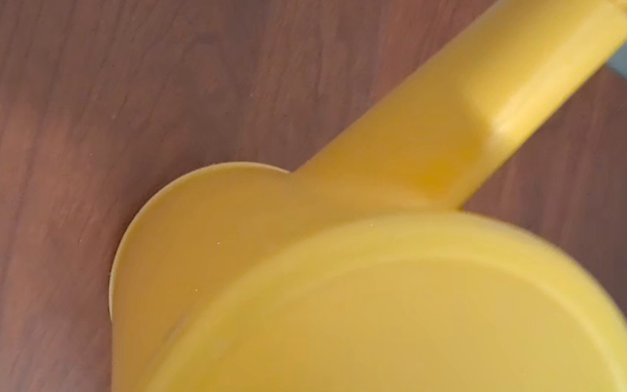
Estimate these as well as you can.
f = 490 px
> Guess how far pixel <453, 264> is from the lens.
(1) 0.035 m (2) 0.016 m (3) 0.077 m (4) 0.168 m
(3) 0.077 m
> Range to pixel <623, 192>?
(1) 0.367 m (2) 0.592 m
(1) 0.367 m
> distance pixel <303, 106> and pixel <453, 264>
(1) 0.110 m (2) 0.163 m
(2) 0.163 m
